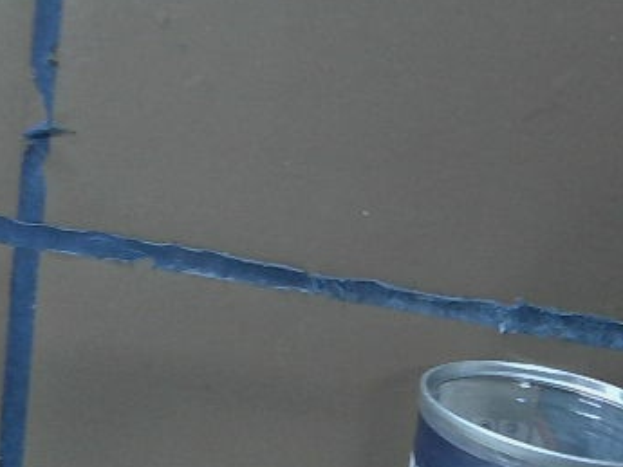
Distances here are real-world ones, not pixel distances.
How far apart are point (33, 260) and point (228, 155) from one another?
81mm

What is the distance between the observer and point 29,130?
0.969 feet

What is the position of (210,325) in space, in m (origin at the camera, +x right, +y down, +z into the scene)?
(-0.035, 0.032, 0.292)

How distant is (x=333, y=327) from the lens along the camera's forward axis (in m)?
0.284

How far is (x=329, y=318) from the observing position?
28.3 cm

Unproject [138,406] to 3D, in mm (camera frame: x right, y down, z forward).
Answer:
(-62, 62, 301)

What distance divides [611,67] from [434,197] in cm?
6.7

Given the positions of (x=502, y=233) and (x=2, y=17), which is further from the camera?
(x=2, y=17)

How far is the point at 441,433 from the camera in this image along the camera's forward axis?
0.734ft

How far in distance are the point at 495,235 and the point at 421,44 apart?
0.215 feet

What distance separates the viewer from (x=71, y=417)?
0.306 meters

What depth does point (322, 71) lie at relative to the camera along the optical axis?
10.80 inches

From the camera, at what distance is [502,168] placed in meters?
0.267

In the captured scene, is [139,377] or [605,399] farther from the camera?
[139,377]

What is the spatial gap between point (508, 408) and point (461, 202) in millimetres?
68

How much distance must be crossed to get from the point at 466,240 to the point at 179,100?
4.19 inches

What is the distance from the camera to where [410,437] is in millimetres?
283

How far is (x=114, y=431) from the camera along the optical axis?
30.4 cm

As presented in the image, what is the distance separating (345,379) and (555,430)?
71 mm

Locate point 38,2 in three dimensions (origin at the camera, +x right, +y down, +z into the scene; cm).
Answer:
(-9.2, -7.8, 28.9)
